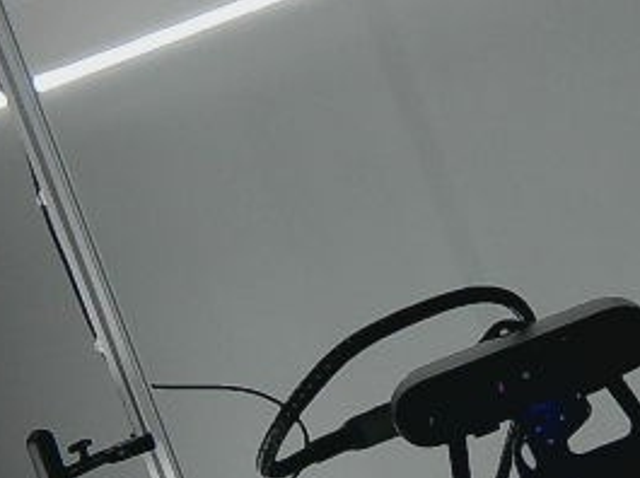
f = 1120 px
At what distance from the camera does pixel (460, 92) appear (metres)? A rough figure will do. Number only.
2.42
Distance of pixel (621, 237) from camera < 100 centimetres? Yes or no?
No.
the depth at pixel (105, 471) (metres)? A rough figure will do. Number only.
1.54
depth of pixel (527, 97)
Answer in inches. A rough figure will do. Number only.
94
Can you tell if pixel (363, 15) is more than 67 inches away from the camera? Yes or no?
Yes.
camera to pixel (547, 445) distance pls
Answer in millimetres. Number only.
347
